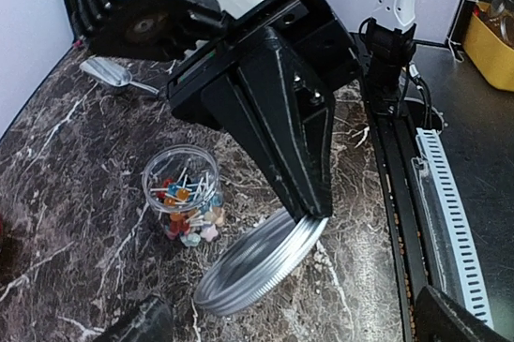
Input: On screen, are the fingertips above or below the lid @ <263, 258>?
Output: The fingertips appear below the lid @ <263, 258> in the 2D image.
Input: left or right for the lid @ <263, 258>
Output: Left, I think.
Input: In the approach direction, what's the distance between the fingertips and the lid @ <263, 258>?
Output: 0.039 meters or so.
